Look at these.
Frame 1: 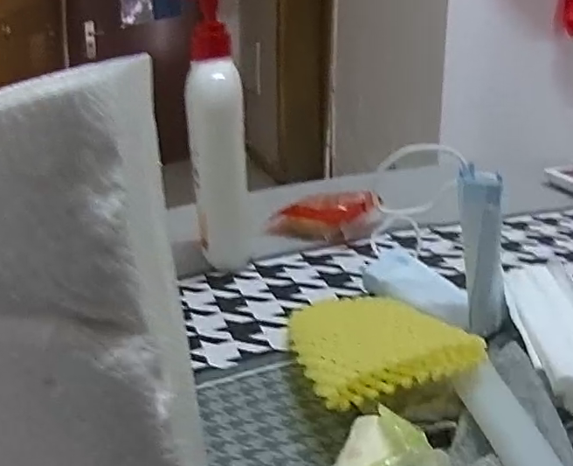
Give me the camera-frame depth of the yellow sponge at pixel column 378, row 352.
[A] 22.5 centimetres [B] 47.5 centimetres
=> A
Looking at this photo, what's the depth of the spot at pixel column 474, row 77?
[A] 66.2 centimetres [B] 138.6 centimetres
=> B
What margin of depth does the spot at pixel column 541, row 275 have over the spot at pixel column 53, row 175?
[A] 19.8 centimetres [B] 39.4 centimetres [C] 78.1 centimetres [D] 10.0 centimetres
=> A
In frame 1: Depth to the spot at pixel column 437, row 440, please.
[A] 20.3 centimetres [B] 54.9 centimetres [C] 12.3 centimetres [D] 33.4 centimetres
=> A
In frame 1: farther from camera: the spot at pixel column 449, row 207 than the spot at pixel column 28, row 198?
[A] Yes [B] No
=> A
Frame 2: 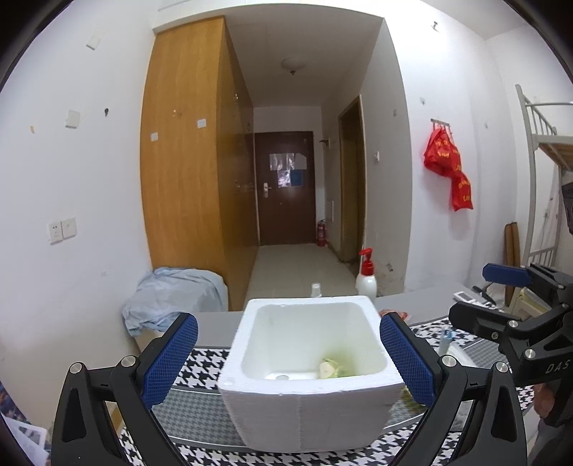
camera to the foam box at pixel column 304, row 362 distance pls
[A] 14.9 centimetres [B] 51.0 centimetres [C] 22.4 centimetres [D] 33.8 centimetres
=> D
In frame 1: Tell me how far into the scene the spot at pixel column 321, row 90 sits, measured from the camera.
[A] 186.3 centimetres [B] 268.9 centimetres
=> B
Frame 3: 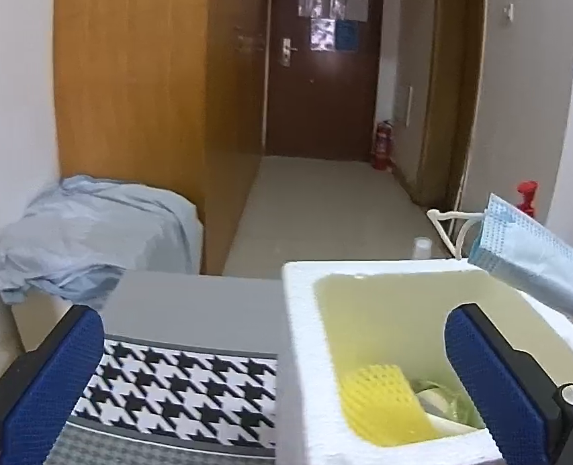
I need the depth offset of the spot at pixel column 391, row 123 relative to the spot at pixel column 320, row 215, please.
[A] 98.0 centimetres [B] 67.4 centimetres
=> A
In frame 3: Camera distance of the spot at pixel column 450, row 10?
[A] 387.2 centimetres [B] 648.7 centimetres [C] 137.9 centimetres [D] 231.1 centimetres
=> D
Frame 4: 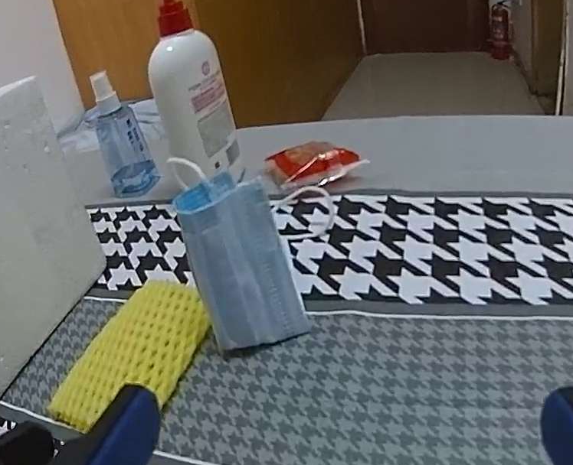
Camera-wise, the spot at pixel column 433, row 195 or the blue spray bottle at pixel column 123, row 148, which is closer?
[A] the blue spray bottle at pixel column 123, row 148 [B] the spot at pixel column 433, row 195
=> B
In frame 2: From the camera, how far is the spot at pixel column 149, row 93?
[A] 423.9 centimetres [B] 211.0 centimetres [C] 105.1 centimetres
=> C
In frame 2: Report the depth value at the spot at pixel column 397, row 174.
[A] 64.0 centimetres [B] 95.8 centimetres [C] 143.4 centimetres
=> C
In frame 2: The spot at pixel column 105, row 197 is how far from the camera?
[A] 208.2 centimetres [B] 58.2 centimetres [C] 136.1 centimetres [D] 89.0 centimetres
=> D
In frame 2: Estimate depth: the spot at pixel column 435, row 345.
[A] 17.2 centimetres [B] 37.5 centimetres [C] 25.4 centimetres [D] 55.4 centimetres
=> B
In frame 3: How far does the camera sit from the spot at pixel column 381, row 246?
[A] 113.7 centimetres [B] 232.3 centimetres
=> B
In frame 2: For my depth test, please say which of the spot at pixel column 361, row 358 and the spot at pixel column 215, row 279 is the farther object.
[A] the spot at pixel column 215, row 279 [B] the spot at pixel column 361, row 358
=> A
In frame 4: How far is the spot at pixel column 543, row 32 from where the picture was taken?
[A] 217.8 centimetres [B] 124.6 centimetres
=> A
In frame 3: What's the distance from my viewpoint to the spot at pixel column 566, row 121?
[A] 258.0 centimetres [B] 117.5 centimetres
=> B
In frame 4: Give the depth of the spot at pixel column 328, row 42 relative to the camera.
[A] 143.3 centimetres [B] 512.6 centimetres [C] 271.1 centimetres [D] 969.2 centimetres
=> C
